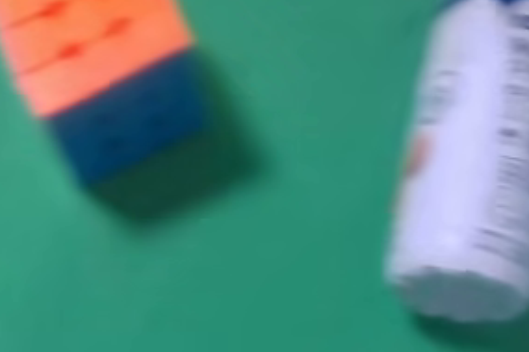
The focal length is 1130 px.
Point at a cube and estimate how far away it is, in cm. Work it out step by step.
Position in the image: (90, 28)
Opposite edges: (21, 93), (182, 20)
Span in pixels = sqrt((182 - 21)^2 + (93 - 20)^2) = 177 px
Real span ≈ 5.8 cm
Depth = focal length * real span / span in pixels = 1130 * 5.8 / 177 = 37.0 cm
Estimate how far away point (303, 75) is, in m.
0.430
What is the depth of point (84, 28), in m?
0.373
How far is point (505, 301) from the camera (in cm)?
35.7
